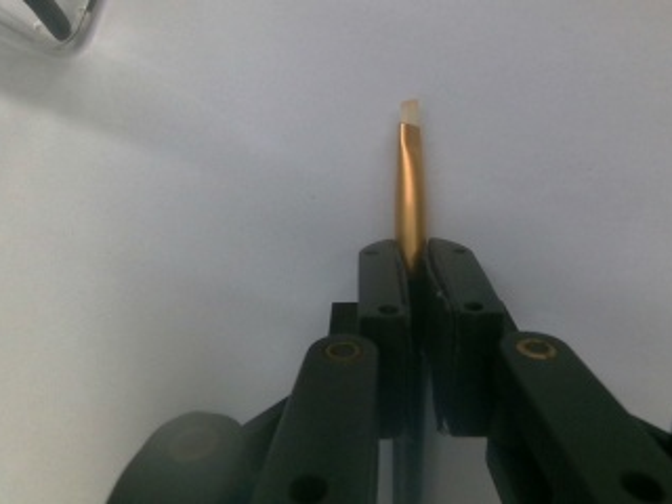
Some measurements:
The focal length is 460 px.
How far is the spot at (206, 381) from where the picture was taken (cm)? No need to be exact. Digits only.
12

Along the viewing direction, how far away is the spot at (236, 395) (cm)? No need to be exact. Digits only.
12

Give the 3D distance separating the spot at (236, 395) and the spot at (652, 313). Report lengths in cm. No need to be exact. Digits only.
10

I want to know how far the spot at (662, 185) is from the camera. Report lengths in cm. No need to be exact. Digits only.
10

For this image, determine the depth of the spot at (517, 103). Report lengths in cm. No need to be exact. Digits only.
11

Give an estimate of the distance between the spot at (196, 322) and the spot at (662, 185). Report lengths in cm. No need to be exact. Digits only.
12

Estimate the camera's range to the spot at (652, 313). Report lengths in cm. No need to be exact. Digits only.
10

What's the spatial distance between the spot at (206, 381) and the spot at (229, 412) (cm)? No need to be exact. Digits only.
1

